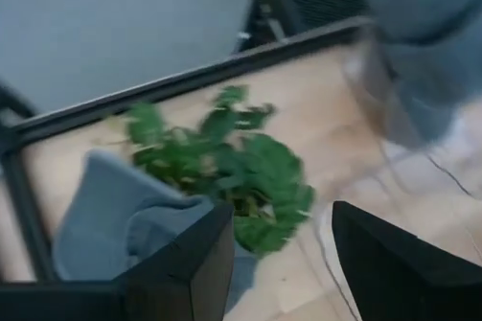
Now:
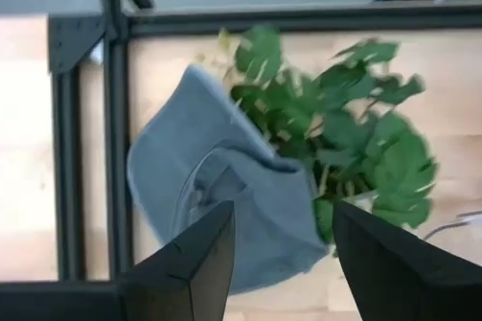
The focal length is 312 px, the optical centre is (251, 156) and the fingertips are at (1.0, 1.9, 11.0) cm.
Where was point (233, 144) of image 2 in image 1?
[149, 202]
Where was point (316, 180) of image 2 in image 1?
[226, 203]
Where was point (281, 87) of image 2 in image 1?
[170, 143]
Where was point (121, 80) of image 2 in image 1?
[24, 186]
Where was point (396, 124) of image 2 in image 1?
[263, 141]
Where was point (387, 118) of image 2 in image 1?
[257, 139]
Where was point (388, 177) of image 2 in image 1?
[269, 180]
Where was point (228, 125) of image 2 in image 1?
[139, 188]
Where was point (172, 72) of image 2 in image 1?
[73, 163]
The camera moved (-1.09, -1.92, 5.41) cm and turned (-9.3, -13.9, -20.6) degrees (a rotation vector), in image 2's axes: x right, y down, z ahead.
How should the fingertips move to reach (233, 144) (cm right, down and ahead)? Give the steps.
In image 1: (149, 202)
Lens distortion: small
Corrected for the turn = (149, 202) rotated by (9.3, 13.9, 20.6) degrees = (227, 127)
Disparity in y = 127 - 144 = -17 px
Pixels from centre = 127 - 156 = -29 px
Depth = (focal length × move down - pixels from centre × move ahead) / disparity = (312 × (-1.92) - (-29) × 5.41) / (-17) = (-599.04 - (-156.89)) / (-17) = -442.15 / (-17) = 26.0 cm
Right of the camera = (x - centre x) × depth / focal length = (233 - 251) × 26.0 / 312 = -1.5 cm
Down from the camera = (y - centre y) × depth / focal length = (144 - 156) × 26.0 / 312 = -1.0 cm
From the fingertips = (right, down, depth) - fingertips = (-1.5, -1.0, 26.0) - (1.0, 1.9, 11.0) = (-2.5, -2.9, 15.0) cm
Would the fingertips close on that exact spot? no
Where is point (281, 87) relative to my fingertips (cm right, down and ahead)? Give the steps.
In image 1: (170, 143)
Lens distortion: small
Corrected for the turn = (170, 143) rotated by (9.3, 13.9, 20.6) degrees = (264, 79)
Disparity in x = 264 - 281 = -17 px
Pixels from centre = 264 - 251 = 13 px
Depth = (focal length × move right - pixels from centre × move ahead) / disparity = (312 × (-1.09) - 13 × 5.41) / (-17) = (-340.08 - 70.33) / (-17) = -410.41 / (-17) = 24.1 cm
Right of the camera = (x - centre x) × depth / focal length = (281 - 251) × 24.1 / 312 = 2.3 cm
Down from the camera = (y - centre y) × depth / focal length = (87 - 156) × 24.1 / 312 = -5.3 cm
From the fingertips = (right, down, depth) - fingertips = (2.3, -5.3, 24.1) - (1.0, 1.9, 11.0) = (1.3, -7.2, 13.1) cm
Would the fingertips close on that exact spot? no
